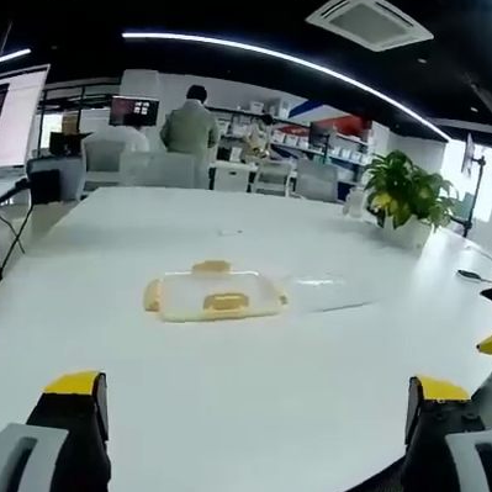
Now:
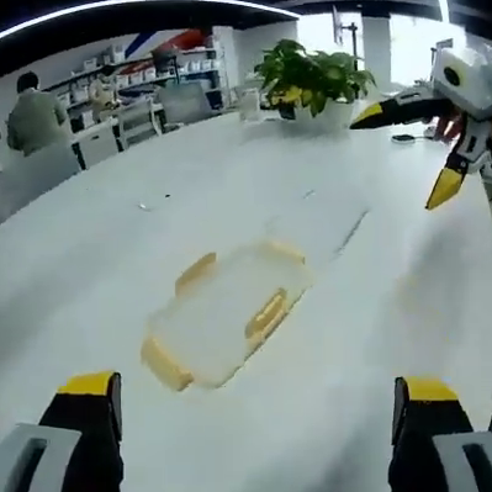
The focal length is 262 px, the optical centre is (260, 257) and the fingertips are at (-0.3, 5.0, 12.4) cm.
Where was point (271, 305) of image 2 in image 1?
[230, 297]
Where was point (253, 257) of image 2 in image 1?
[253, 280]
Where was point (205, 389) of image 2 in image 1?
[160, 316]
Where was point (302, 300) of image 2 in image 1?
[259, 317]
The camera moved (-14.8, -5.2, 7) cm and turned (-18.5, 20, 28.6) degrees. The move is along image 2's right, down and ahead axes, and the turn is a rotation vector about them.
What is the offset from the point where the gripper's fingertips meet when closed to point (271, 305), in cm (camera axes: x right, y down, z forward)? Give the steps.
Match in image 1: (230, 297)
Lens distortion: small
With the camera's turn undone = (230, 297) rotated by (18.5, -20, -28.6) degrees = (137, 249)
Shift in x = 137 − 271 = -134 px
Pixels from centre = 137 − 260 = -123 px
Depth = (focal length × move right − pixels from centre × move ahead) / shift = (262 × (-14.8) − (-123) × 7) / (-134) = (-3877.6 − (-861)) / (-134) = -3016.6 / (-134) = 22.5 cm
Right of the camera = (x − centre x) × depth / focal length = (271 − 260) × 22.5 / 262 = 0.9 cm
Down from the camera = (y − centre y) × depth / focal length = (305 − 257) × 22.5 / 262 = 4.1 cm
From the fingertips = (right, down, depth) − fingertips = (0.9, 4.1, 22.5) − (-0.3, 5.0, 12.4) = (1.2, -0.9, 10.1) cm
Between the fingers? no
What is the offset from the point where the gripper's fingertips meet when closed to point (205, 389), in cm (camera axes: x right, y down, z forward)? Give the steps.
Match in image 1: (160, 316)
Lens distortion: significant, but it mostly cancels in the depth
With the camera's turn undone = (160, 316) rotated by (18.5, -20, -28.6) degrees = (76, 307)
Shift in x = 76 − 205 = -129 px
Pixels from centre = 76 − 260 = -184 px
Depth = (focal length × move right − pixels from centre × move ahead) / shift = (262 × (-14.8) − (-184) × 7) / (-129) = (-3877.6 − (-1288)) / (-129) = -2589.6 / (-129) = 20.1 cm
Right of the camera ≈ -4.8 cm
Down from the camera ≈ 11.3 cm
From the fingertips = (right, down, depth) − fingertips = (-4.8, 11.3, 20.1) − (-0.3, 5.0, 12.4) = (-4.5, 6.3, 7.7) cm
Between the fingers? no
